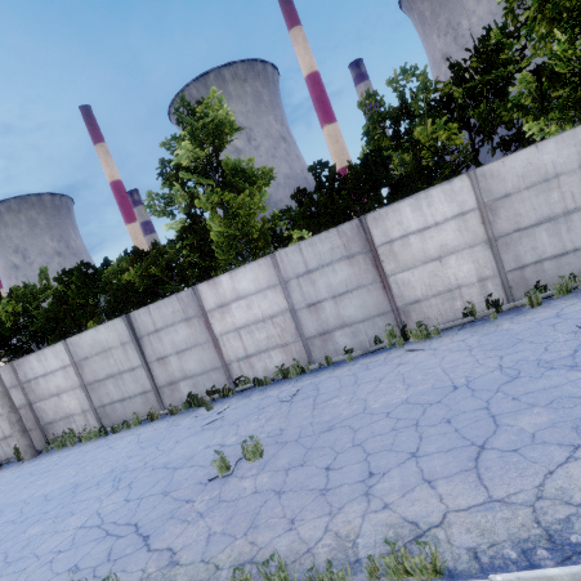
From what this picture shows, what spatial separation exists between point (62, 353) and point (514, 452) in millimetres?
15308

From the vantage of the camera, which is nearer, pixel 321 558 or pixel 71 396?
pixel 321 558

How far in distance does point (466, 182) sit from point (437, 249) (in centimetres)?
180

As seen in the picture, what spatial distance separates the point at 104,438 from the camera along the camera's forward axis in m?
13.6

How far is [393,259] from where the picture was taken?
11828 mm

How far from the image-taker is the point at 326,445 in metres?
6.70

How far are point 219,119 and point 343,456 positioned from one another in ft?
43.3

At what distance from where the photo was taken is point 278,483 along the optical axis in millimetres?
5926

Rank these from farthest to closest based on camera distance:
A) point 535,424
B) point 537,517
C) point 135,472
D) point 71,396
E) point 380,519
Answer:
point 71,396
point 135,472
point 535,424
point 380,519
point 537,517

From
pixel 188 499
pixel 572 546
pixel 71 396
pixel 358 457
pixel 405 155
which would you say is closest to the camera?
pixel 572 546

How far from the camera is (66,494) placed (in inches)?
358

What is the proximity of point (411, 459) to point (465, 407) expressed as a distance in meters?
1.50

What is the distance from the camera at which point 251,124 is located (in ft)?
268

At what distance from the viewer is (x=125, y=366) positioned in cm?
1451

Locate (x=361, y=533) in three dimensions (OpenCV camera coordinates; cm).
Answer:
(75, 259, 416)

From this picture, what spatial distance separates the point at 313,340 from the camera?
41.9ft

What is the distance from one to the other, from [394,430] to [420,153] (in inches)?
585

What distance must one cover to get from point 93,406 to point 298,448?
36.7ft

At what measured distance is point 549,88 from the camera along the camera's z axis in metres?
13.9

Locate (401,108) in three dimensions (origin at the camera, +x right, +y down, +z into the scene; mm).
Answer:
(3979, -6486, 15843)

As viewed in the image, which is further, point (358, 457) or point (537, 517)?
point (358, 457)

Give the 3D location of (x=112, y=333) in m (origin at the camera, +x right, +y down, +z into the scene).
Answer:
(-6.39, 1.56, 14.47)

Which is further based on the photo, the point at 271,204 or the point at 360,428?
the point at 271,204
